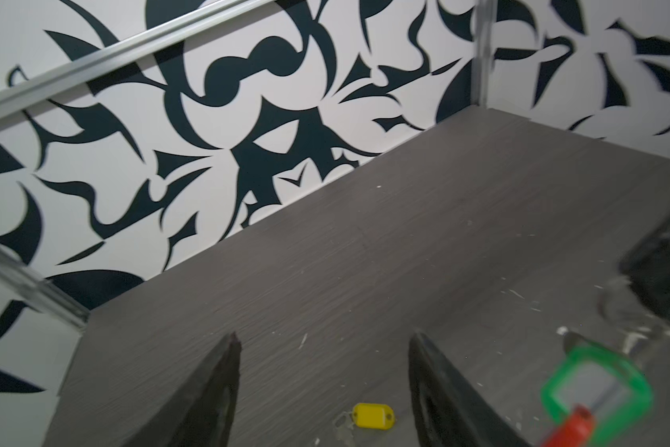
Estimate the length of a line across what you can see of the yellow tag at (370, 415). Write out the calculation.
Real span ≈ 5.1 cm
Opposite edges: (351, 414), (395, 418)
Apparent span = sqrt((395 - 351)^2 + (418 - 414)^2) = 44 px
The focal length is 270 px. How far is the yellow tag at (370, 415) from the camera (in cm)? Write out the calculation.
Distance = focal length * real span / apparent span = 270 * 5.1 / 44 = 31.3 cm
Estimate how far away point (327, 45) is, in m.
0.599
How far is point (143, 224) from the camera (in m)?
0.615
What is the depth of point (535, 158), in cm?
54.8
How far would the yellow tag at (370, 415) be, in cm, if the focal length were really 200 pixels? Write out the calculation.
Distance = focal length * real span / apparent span = 200 * 5.1 / 44 = 23.2 cm
